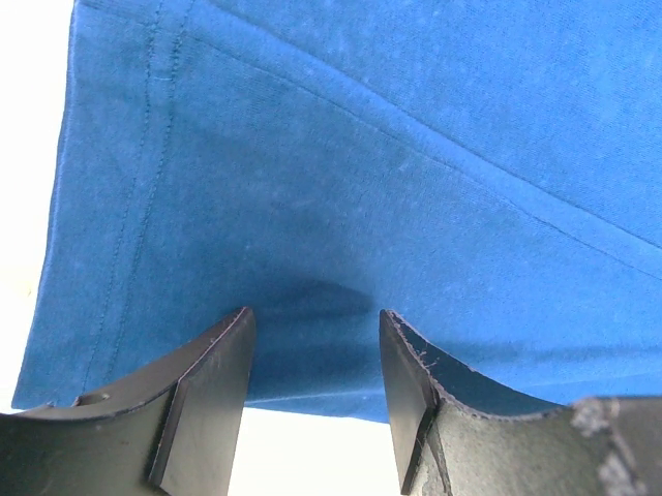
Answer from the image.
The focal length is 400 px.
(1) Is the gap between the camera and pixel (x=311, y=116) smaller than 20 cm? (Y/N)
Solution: Y
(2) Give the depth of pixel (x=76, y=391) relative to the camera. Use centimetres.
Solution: 13.9 cm
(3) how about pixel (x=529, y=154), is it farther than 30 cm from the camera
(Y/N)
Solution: N
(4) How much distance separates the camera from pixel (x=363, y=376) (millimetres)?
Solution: 170 mm
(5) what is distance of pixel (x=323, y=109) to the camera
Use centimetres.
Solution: 13.0 cm
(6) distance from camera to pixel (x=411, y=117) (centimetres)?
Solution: 13.8 cm
